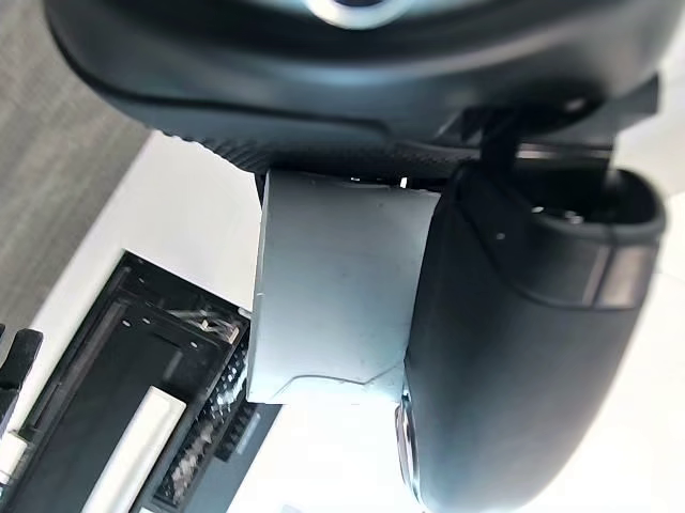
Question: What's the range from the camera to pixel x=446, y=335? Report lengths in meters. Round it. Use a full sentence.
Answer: In this image, the depth of pixel x=446, y=335 is roughly 0.06 metres.

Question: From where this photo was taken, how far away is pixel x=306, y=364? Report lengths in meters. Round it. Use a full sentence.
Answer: From where the picture was taken, pixel x=306, y=364 is about 0.08 metres away.

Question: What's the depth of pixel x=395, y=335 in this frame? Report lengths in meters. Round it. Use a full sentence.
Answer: In this image, the depth of pixel x=395, y=335 is roughly 0.08 metres.

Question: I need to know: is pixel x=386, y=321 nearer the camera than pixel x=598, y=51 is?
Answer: no

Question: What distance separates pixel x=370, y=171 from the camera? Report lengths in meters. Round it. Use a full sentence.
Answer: The depth of pixel x=370, y=171 is 0.08 metres.

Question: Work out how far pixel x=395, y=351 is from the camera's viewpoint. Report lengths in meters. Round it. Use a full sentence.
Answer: Seen from the camera, pixel x=395, y=351 lies at a depth of 0.08 metres.

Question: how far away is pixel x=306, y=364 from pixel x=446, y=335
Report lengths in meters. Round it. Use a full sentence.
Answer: The distance of pixel x=446, y=335 from pixel x=306, y=364 is about 0.04 metres.

